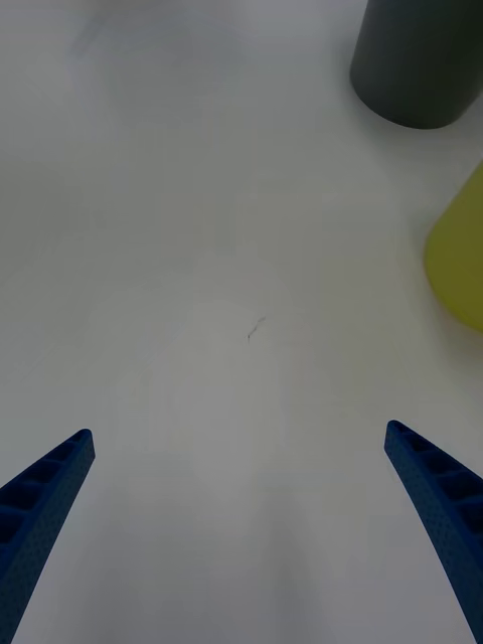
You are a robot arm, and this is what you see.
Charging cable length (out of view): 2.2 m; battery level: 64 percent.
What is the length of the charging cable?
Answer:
2.2 m
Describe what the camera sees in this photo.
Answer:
A pale, mostly bare surface fills the view, with a small dark mark near the middle. A dark gray rounded object and a yellow rounded object are partly visible along the right side. Two blue gripper fingers reach in from the lower left and lower right edges.
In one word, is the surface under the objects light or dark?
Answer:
Light
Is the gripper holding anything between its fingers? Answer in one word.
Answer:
No
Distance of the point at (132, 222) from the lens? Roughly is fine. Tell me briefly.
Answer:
I'd estimate 387 millimetres.
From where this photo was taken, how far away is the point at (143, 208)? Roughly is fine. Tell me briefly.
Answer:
About 394 millimetres from the camera.
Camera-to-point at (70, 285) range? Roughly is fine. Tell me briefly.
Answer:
Approximately 354 millimetres.
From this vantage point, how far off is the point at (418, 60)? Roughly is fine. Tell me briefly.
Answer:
It's roughly 414 millimetres from the lens.
